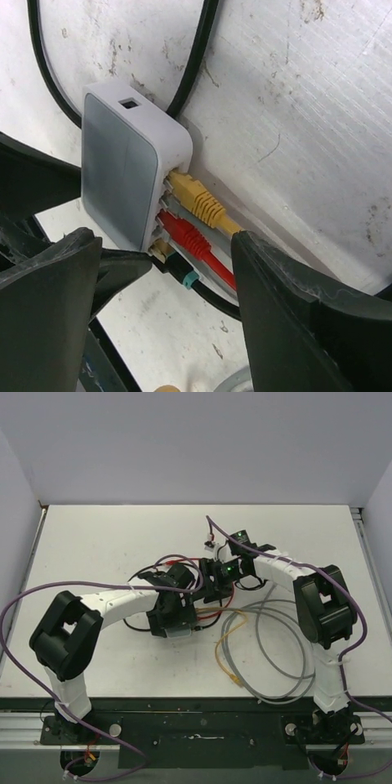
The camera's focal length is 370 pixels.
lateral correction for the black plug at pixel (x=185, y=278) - 1 centimetre to the right
